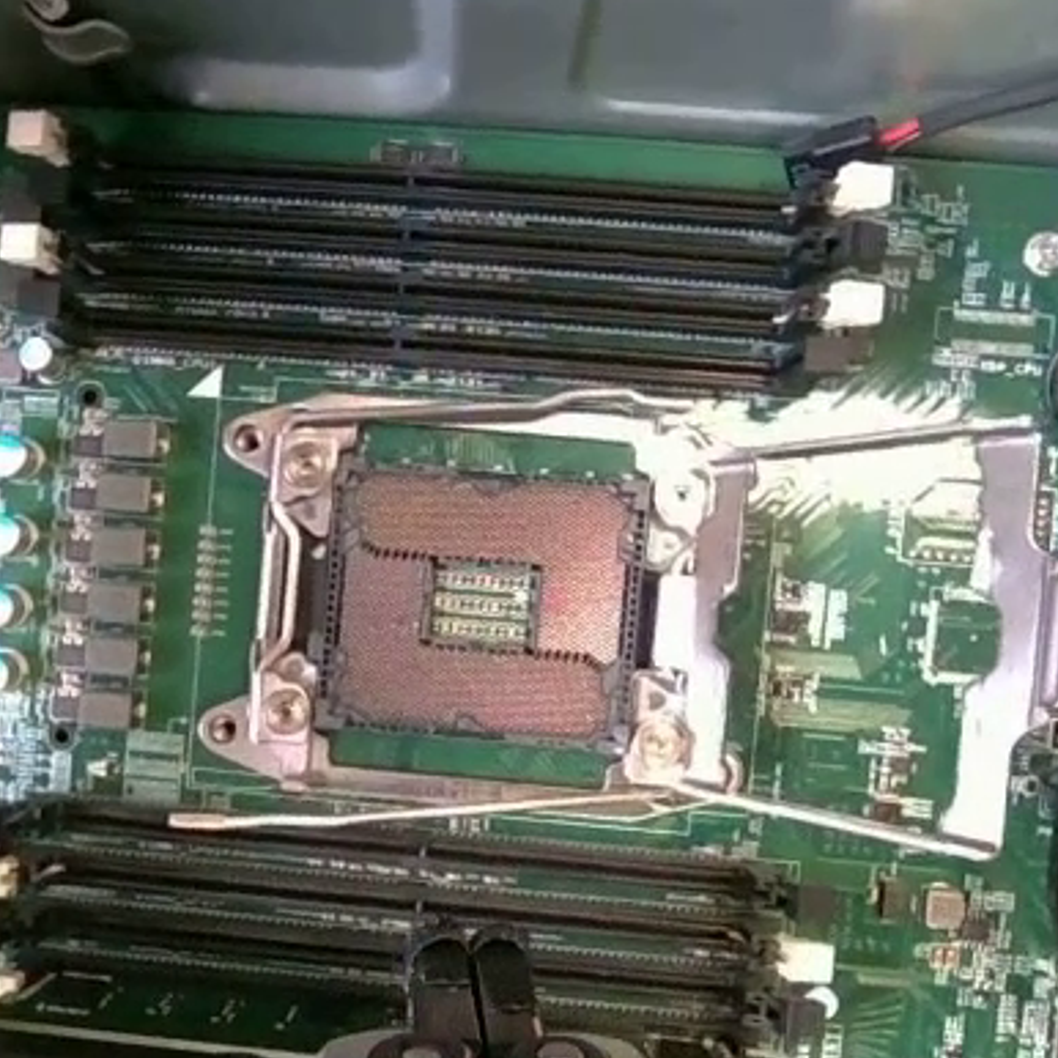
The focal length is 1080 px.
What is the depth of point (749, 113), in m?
0.19
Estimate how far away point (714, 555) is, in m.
0.20
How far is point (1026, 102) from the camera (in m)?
0.18
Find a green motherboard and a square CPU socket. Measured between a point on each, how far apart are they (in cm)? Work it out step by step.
Green motherboard: pixel (886, 615), depth ≈ 20.1 cm
Square CPU socket: pixel (470, 593), depth ≈ 20.5 cm
Offset in the image plane ≈ 7.8 cm
Depth offset = 20.5 - 20.1 = 0.4 cm
Straight-line distance = √(offset in the image plane² + depth offset²) = √(7.8² + 0.4²) = 7.8 cm
